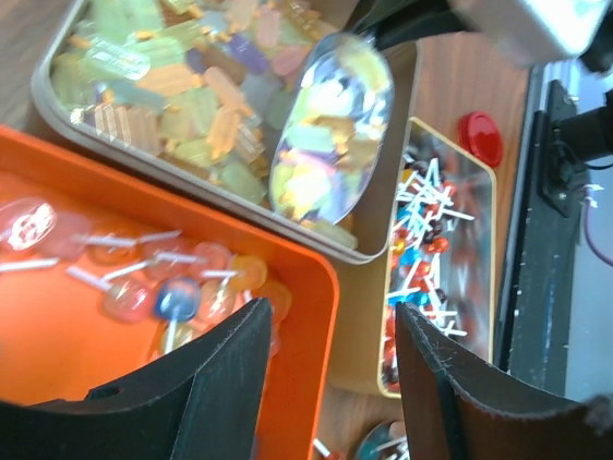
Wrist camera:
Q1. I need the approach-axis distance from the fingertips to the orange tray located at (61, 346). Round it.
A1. 0.01 metres

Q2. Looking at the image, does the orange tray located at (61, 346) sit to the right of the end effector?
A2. No

